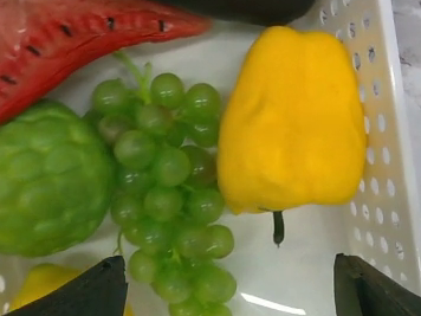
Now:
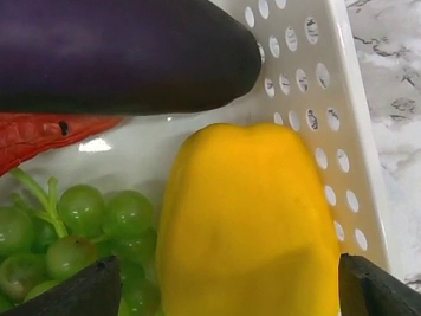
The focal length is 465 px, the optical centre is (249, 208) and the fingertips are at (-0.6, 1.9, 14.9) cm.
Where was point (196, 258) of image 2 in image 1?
[248, 119]
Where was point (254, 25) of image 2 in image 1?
out of view
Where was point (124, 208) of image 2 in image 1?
[199, 94]
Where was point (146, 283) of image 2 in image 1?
[207, 156]
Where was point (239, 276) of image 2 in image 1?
[279, 135]
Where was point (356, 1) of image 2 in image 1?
out of view
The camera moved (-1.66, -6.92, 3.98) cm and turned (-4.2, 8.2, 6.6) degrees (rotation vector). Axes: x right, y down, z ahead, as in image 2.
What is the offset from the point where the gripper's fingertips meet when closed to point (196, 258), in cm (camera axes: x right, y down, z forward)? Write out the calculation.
In image 1: (248, 119)
Lens distortion: small
Corrected for the turn = (248, 119) rotated by (4.2, -8.2, -6.6) degrees = (168, 86)
Disparity in y = 86 − 258 = -172 px
Pixels from centre = 86 − 208 = -122 px
Depth = (focal length × move down − pixels from centre × move ahead) / disparity = (465 × (-6.92) − (-122) × 3.98) / (-172) = (-3217.8 − (-485.56)) / (-172) = -2732.24 / (-172) = 15.9 cm
Right of the camera = (x − centre x) × depth / focal length = (196 − 249) × 15.9 / 465 = -1.8 cm
Down from the camera = (y − centre y) × depth / focal length = (258 − 208) × 15.9 / 465 = 1.7 cm
Offset = (right, down, depth) − fingertips = (-1.8, 1.7, 15.9) − (-0.6, 1.9, 14.9) = (-1.2, -0.2, 1.0) cm
Between the fingers? maybe
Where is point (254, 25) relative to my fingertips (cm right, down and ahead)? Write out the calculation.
In image 1: out of view, so can't triangulate
Estimated depth ≈ 18.7 cm
Right of the camera = (x − centre x) × depth / focal length = (254 − 249) × 18.7 / 465 = 0.2 cm
Down from the camera = (y − centre y) × depth / focal length = (25 − 208) × 18.7 / 465 = -7.4 cm
Offset = (right, down, depth) − fingertips = (0.2, -7.4, 18.7) − (-0.6, 1.9, 14.9) = (0.8, -9.3, 3.8) cm
Between the fingers? no
